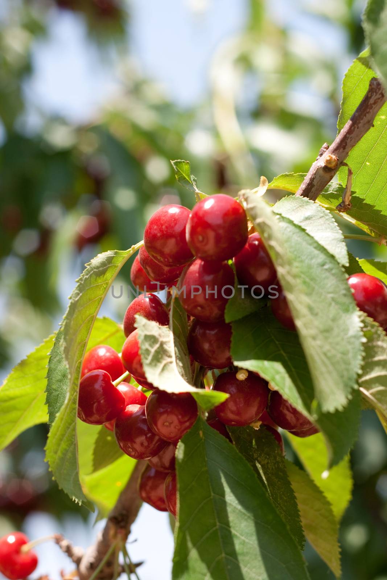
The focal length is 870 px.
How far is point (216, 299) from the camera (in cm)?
30.0
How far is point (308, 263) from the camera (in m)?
0.276
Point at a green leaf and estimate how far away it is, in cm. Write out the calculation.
Pixel: (270, 473)
Edge pixels: (246, 427), (304, 545)
Apparent span = sqrt((304 - 246)^2 + (545 - 427)^2) = 131 px
True span ≈ 4.8 cm
Depth = focal length * true span / apparent span = 870 * 4.8 / 131 = 31.9 cm
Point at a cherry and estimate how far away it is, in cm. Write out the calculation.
Pixel: (217, 228)
Edge pixels: (206, 259), (228, 195)
Apparent span = sqrt((228 - 206)^2 + (259 - 195)^2) = 68 px
True span ≈ 2.3 cm
Depth = focal length * true span / apparent span = 870 * 2.3 / 68 = 29.4 cm
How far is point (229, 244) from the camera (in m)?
0.294
